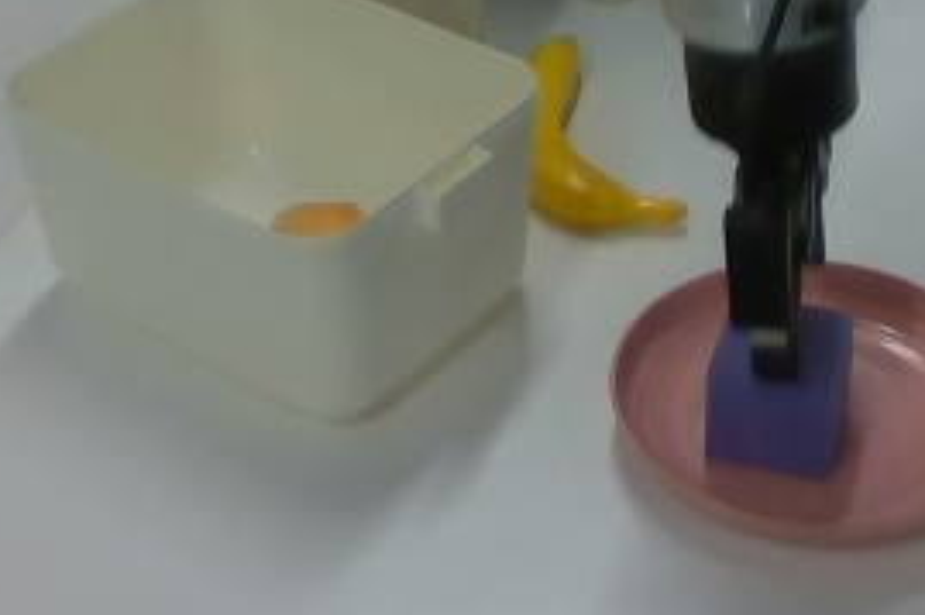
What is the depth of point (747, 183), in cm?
91.4
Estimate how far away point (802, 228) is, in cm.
92.6
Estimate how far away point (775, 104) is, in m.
0.891
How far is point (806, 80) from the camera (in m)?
0.885
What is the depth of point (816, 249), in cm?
102.3
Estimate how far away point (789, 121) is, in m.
0.894
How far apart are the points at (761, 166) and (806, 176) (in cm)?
3.1
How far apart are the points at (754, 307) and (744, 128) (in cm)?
7.9
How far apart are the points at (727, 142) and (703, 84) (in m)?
0.028
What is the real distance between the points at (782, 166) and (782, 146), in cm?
1.1
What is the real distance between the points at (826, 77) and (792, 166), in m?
0.046
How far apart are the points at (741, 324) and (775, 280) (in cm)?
2.8
